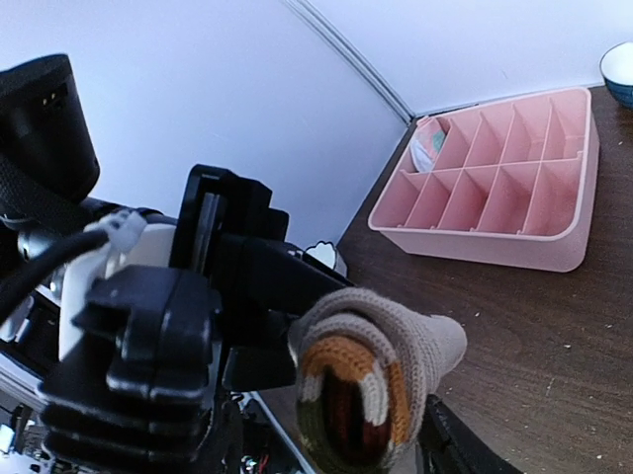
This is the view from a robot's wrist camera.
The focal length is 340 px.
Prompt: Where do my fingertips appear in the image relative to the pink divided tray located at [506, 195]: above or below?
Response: below

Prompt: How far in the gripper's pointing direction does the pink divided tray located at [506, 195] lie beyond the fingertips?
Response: ~31.2 centimetres

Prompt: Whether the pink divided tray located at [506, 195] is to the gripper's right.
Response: yes

